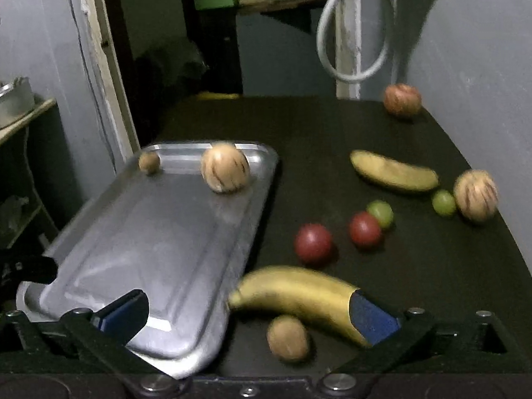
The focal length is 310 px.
1. To correct an aim that landed on the reddish apple when the small brown fruit at pixel (288, 337) was the target, which way in the image should it move, left or right? Answer in JSON.
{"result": "left"}
2. If image x increased to the left instead, would the x of the reddish apple minus the x of the yellow banana be positive or negative? Answer in JSON.
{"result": "negative"}
3. If a point cloud filter discards everything nearer than a cutoff distance, which of the reddish apple or the yellow banana could survive while the other is cut? Answer in JSON.
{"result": "the reddish apple"}
4. Stretching a string straight from the camera to each, which of the reddish apple or the small brown fruit at pixel (288, 337) needs more string? Answer in JSON.
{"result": "the reddish apple"}
5. For a close-range photo scan at the same distance, which of the reddish apple or the small brown fruit at pixel (288, 337) would take fewer shots to cover completely? Answer in JSON.
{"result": "the small brown fruit"}
6. If someone wrote a minus sign in front of their answer for the length of the small brown fruit at pixel (288, 337) minus the length of the reddish apple, did they err? Answer in JSON.
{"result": "no"}
